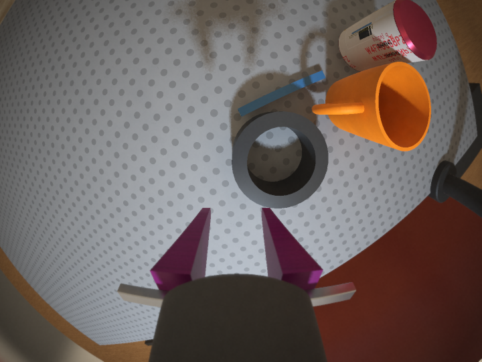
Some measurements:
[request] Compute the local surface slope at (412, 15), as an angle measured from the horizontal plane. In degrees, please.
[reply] Roughly 0 degrees
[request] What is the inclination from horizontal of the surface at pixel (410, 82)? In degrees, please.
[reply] Roughly 89 degrees
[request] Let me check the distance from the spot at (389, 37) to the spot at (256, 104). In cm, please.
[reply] Roughly 16.6 cm
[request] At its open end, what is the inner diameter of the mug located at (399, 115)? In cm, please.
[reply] Roughly 7.6 cm
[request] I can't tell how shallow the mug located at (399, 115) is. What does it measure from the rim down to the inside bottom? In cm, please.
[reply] Roughly 10.8 cm
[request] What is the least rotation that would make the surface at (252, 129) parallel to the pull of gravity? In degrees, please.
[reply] Roughly 89 degrees
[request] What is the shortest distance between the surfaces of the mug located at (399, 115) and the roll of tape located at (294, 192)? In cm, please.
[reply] Roughly 0.9 cm
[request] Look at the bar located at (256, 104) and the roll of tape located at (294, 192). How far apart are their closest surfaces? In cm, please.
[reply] Roughly 0.7 cm
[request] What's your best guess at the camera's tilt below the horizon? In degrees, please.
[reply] Roughly 71 degrees
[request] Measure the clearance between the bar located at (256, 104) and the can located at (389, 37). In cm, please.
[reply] Roughly 4.3 cm
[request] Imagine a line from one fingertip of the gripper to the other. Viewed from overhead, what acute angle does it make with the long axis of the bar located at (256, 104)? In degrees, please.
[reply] Roughly 28 degrees
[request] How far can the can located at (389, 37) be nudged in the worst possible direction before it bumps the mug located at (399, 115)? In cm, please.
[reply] Roughly 1.1 cm
